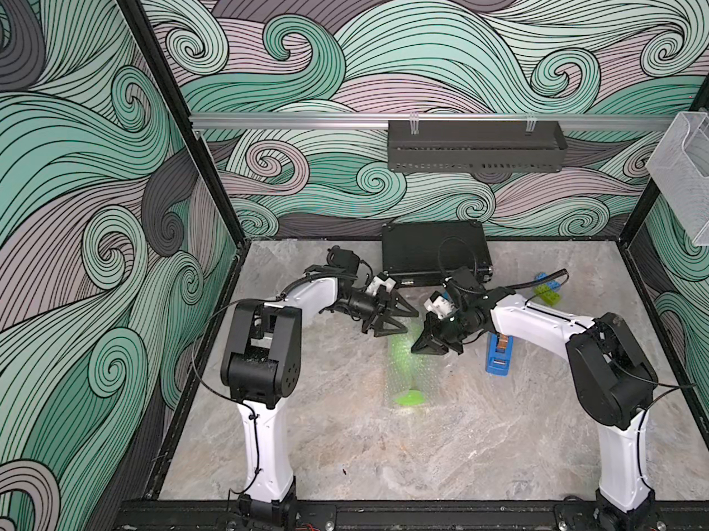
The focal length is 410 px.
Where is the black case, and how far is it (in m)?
(436, 258), 0.818 m
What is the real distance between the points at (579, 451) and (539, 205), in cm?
67.7
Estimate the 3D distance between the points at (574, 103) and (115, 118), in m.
0.971
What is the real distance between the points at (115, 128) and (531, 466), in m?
1.042
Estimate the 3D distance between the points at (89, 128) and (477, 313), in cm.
75.2
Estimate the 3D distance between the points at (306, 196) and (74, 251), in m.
0.575
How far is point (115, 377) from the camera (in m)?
0.772
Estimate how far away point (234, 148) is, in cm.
105.5
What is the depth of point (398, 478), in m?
0.806
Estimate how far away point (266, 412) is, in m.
0.571
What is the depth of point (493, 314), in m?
0.699
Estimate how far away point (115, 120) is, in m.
0.770
